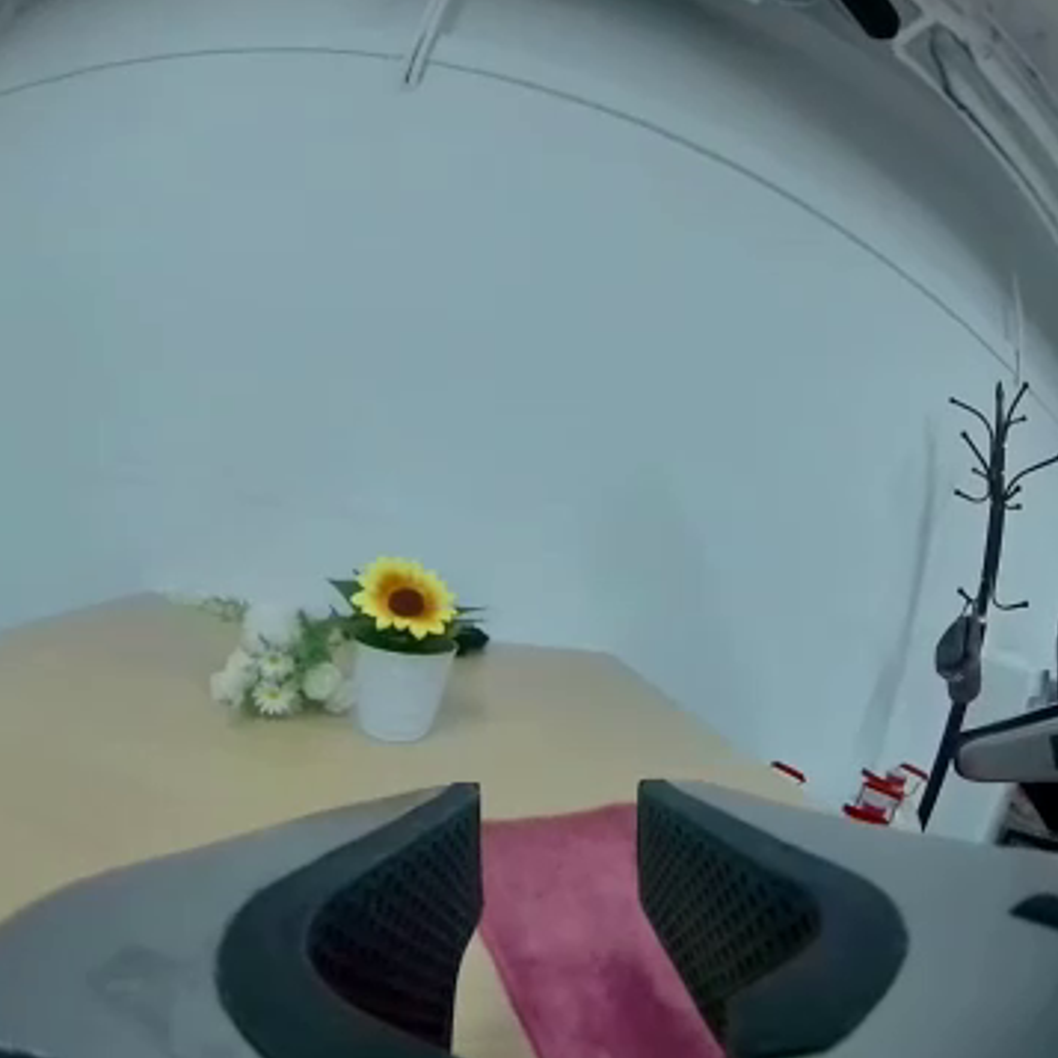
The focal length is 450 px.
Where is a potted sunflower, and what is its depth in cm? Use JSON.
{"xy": [407, 617], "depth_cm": 39.5}
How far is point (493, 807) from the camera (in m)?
0.339
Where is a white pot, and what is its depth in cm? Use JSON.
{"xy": [401, 689], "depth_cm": 40.2}
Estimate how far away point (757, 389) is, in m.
1.044
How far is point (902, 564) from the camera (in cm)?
125.0
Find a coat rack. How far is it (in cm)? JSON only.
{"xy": [961, 650], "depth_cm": 104.0}
